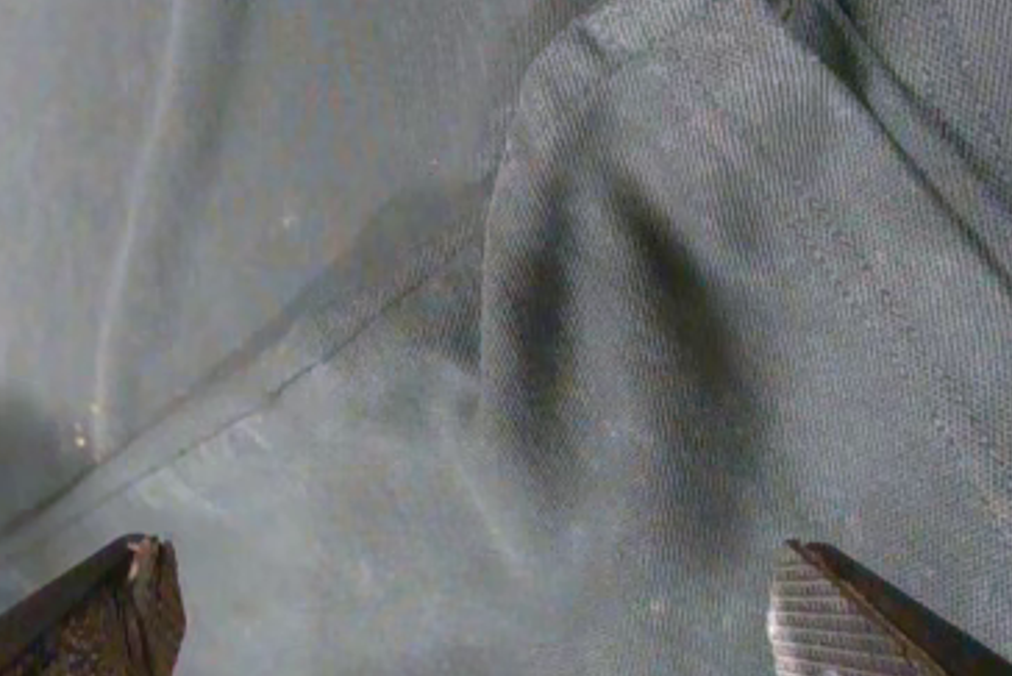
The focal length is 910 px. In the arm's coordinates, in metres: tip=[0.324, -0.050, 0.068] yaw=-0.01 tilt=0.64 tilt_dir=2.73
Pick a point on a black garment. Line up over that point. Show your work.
Black garment: pixel (512, 248)
Spot straight below the gripper: (732, 378)
Gap right in the picture ≈ -0.046 m
Gap up in the picture ≈ 0.018 m
Picture right, in the arm's axes = (cos(yaw), sin(yaw)) = (cos(-0.01), sin(-0.01)) = (1.000, -0.010)
Picture up, in the arm's axes = (-sin(yaw), cos(yaw)) = (0.010, 1.000)
Move = gap right × picture right + gap up × picture up = -0.046 × (1.000, -0.010) + 0.018 × (0.010, 1.000) = (-0.046, 0.018) m
Target = tip + move = (0.324, -0.050) + (-0.046, 0.018) = (0.278, -0.032) m
Length of the move = √((-0.046)² + 0.018²) = 0.049 m
Lined up before the move (within 0.02 m)? 0.049 ≥ 0.02, so no
